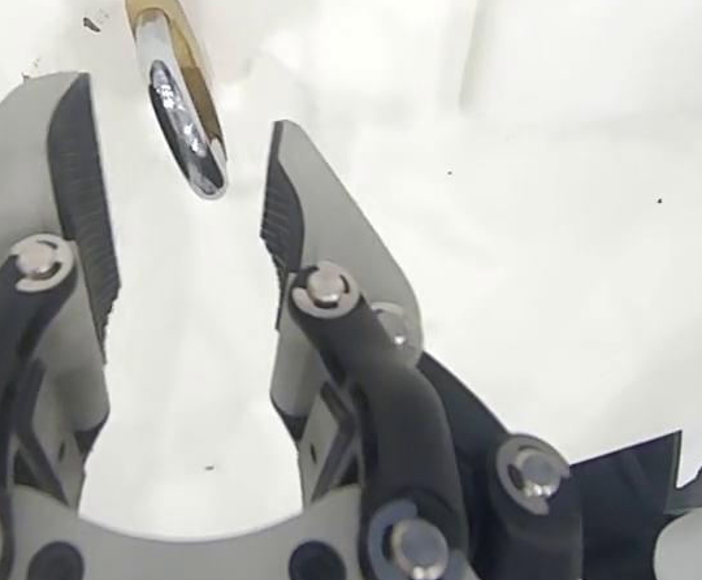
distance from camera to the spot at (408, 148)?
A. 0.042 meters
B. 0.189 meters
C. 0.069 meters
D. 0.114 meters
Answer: B
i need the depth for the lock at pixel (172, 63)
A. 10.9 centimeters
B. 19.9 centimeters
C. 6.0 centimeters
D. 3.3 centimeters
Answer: A
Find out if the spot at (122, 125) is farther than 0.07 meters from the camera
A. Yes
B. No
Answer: A
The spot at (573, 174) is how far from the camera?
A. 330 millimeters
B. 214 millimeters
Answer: B
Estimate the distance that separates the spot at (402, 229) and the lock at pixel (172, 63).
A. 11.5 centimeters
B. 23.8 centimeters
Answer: A
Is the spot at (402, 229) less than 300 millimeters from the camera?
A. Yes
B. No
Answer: A
